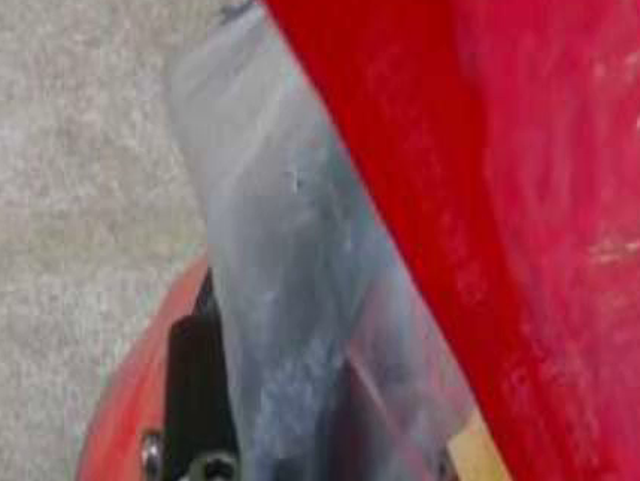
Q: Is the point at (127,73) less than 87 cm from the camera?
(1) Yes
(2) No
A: 1
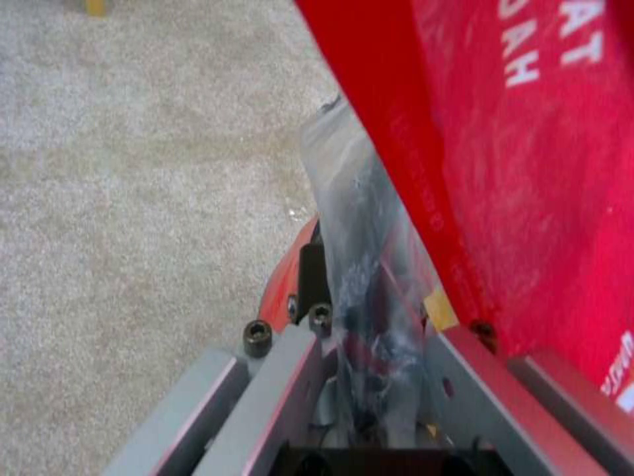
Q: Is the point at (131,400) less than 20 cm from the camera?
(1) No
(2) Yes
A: 1
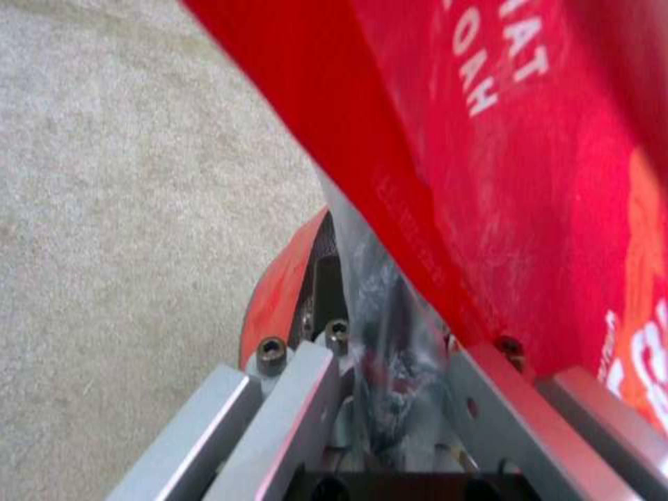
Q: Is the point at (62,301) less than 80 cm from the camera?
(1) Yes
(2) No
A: 1
